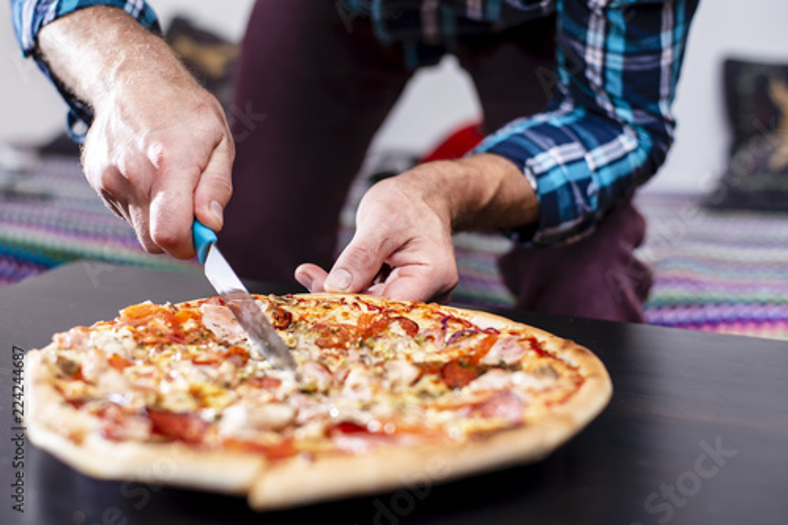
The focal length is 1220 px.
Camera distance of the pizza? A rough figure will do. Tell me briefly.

Depth: 24 inches.

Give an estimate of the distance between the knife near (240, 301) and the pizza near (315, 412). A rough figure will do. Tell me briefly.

My estimate is 6 inches.

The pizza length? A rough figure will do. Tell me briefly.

Probably 12 inches.

